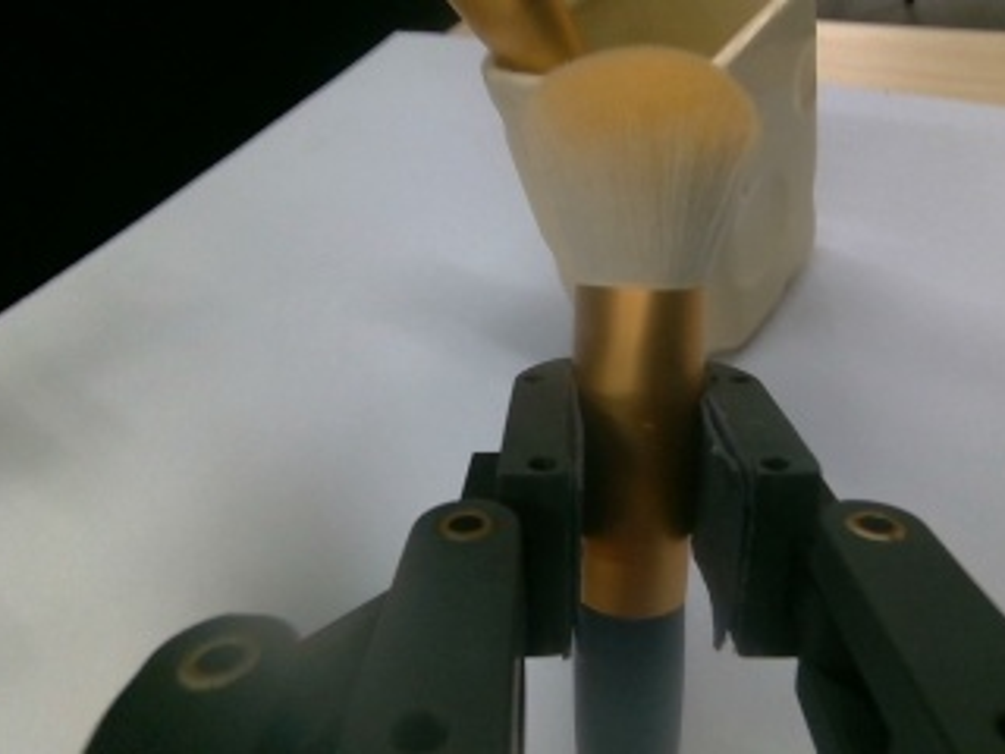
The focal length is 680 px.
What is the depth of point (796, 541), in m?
0.070
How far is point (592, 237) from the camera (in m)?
0.078
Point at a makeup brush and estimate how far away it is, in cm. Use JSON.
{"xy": [635, 117], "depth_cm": 7.4}
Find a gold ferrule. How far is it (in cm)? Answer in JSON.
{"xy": [635, 322], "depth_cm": 7.9}
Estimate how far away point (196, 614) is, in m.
0.242
